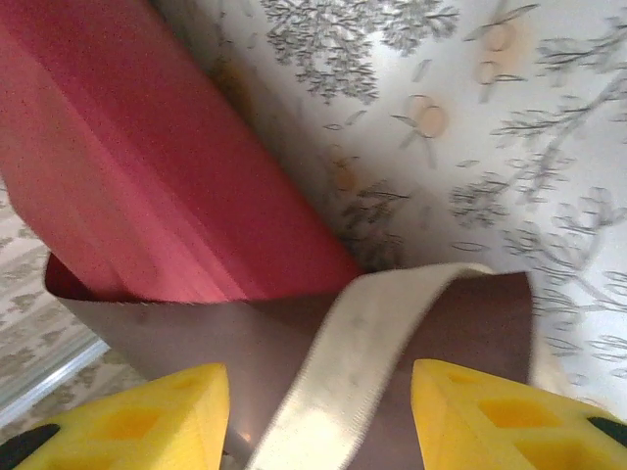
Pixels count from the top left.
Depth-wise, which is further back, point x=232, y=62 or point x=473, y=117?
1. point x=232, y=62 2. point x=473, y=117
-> 1
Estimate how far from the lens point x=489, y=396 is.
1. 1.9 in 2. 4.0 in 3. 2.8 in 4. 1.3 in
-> 3
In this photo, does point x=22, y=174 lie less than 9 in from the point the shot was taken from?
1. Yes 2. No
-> 1
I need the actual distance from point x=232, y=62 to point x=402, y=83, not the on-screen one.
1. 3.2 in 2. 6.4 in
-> 1
